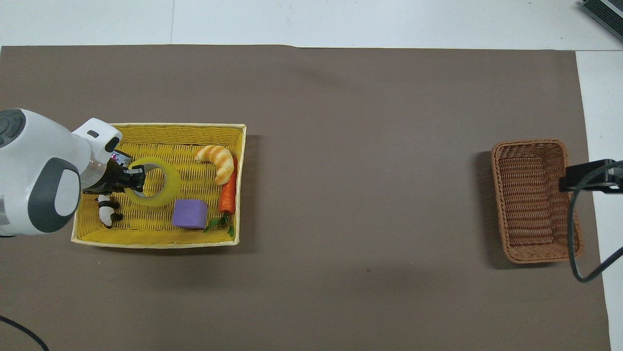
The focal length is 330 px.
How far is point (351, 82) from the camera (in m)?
0.916
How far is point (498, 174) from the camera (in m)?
0.834
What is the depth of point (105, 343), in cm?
81.0
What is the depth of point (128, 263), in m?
0.833
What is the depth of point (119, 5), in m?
0.948
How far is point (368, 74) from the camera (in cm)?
92.0
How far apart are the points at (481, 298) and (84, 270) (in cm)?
99.6
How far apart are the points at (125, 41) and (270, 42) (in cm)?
40.6
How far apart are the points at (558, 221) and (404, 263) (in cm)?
40.3
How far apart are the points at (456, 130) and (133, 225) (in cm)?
88.2
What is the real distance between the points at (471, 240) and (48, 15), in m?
1.316
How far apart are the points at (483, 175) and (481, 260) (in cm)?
22.1
